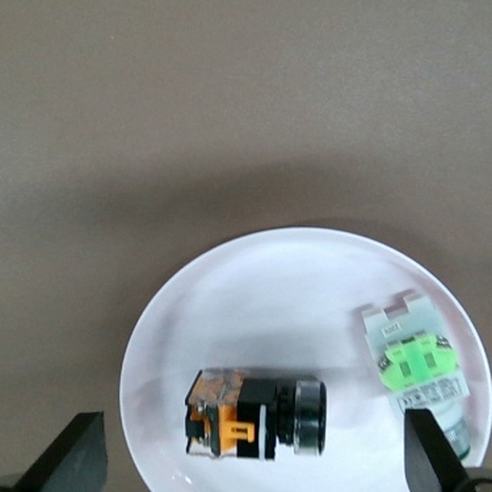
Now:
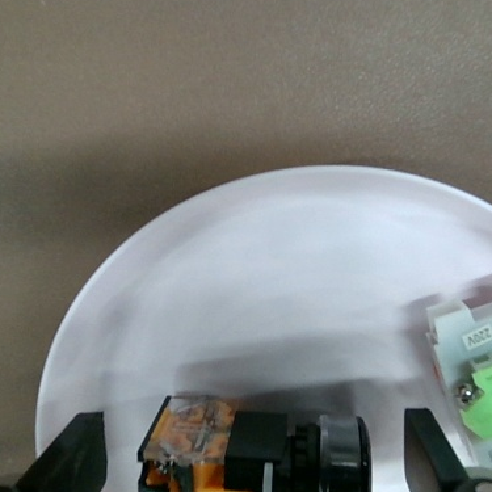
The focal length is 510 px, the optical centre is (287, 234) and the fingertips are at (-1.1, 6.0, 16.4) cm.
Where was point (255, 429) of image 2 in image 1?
[255, 387]
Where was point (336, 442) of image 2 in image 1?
[305, 396]
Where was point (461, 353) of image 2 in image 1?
[380, 339]
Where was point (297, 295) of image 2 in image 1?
[281, 304]
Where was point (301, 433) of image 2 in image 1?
[284, 391]
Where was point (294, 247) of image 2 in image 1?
[279, 275]
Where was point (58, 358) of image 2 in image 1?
[134, 346]
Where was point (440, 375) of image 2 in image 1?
[369, 353]
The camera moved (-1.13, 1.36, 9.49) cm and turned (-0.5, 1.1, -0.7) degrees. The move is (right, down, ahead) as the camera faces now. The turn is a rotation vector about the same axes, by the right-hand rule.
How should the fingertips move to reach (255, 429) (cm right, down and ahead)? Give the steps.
In image 1: (255, 387)
Lens distortion: small
With the camera's turn undone = (255, 387) rotated by (0.5, -1.1, 0.7) degrees = (243, 382)
Shift in y = 382 − 429 = -47 px
Pixels from centre = 382 − 234 = 148 px
Depth = (focal length × move down − pixels from centre × move ahead) / shift = (510 × 1.36 − 148 × 9.49) / (-47) = (693.6 − 1404.52) / (-47) = -710.92 / (-47) = 15.1 cm
Right of the camera = (x − centre x) × depth / focal length = (255 − 287) × 15.1 / 510 = -0.9 cm
Down from the camera = (y − centre y) × depth / focal length = (429 − 234) × 15.1 / 510 = 5.8 cm
From the fingertips = (right, down, depth) − fingertips = (-0.9, 5.8, 15.1) − (-1.1, 6.0, 16.4) = (0.2, -0.2, -1.3) cm
Would the fingertips close on that exact spot? yes
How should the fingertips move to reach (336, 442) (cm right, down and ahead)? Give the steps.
In image 1: (305, 396)
Lens distortion: small
With the camera's turn undone = (305, 396) rotated by (0.5, -1.1, 0.7) degrees = (293, 391)
Shift in y = 391 − 442 = -51 px
Pixels from centre = 391 − 234 = 157 px
Depth = (focal length × move down − pixels from centre × move ahead) / shift = (510 × 1.36 − 157 × 9.49) / (-51) = (693.6 − 1489.93) / (-51) = -796.33 / (-51) = 15.6 cm
Right of the camera = (x − centre x) × depth / focal length = (336 − 287) × 15.6 / 510 = 1.5 cm
Down from the camera = (y − centre y) × depth / focal length = (442 − 234) × 15.6 / 510 = 6.4 cm
From the fingertips = (right, down, depth) − fingertips = (1.5, 6.4, 15.6) − (-1.1, 6.0, 16.4) = (2.6, 0.4, -0.8) cm
Would the fingertips close on that exact spot? maybe
